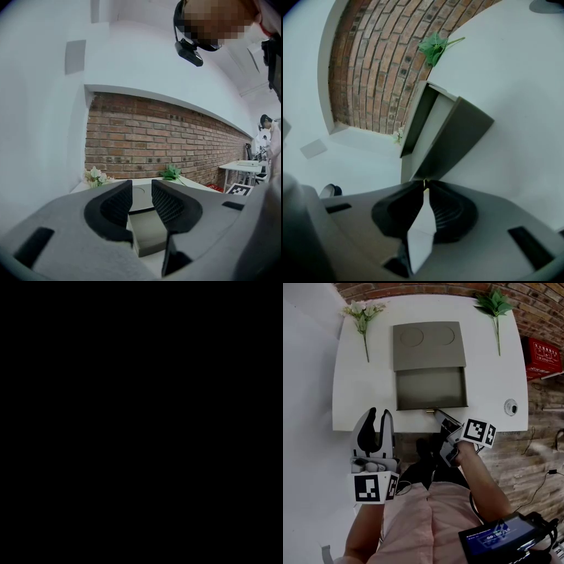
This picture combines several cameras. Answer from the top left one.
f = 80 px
Which is nearer in depth, point column 103, row 166 or point column 165, row 199?
point column 165, row 199
closer to camera: point column 140, row 145 or point column 95, row 179?
point column 95, row 179
Looking at this photo, what's the depth of point column 97, row 101 in mm?
about 598 mm
Q: distance between point column 103, row 166 and point column 165, row 87 in mm?
about 779 mm
what is distance of point column 179, row 82 to the camera
Give it in mm.
about 635 mm
Need depth of point column 165, row 87 from the camera. Give it in mm.
about 588 mm
Estimate the distance that separates point column 165, row 199 and point column 140, row 145. Give it in mm.
about 579 mm
